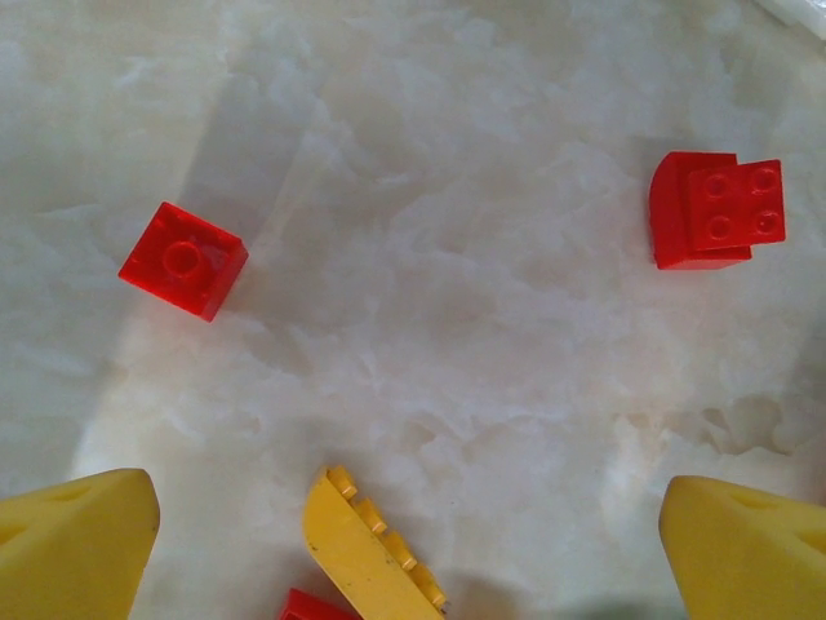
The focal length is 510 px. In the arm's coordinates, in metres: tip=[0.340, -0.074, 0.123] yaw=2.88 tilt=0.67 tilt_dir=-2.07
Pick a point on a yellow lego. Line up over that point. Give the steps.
Yellow lego: pixel (369, 549)
Where the gripper would land: (356, 452)
Offset right in the picture ≈ 0.002 m
Offset up in the picture ≈ -0.028 m
Picture right, in the arm's axes = (cos(yaw), sin(yaw)) = (cos(2.88), sin(2.88)) = (-0.966, 0.259)
Picture up, in the arm's axes = (-sin(yaw), cos(yaw)) = (-0.259, -0.966)
Move = offset right × picture right + offset up × picture up = 0.002 × (-0.966, 0.259) + (-0.028) × (-0.259, -0.966) = (0.005, 0.028) m
Goal = tip + move = (0.340, -0.074) + (0.005, 0.028) = (0.345, -0.046) m
Distance to move = √(0.005² + 0.028²) = 0.028 m
Lined up before moving (within 0.02 m)? 0.028 ≥ 0.02, so no
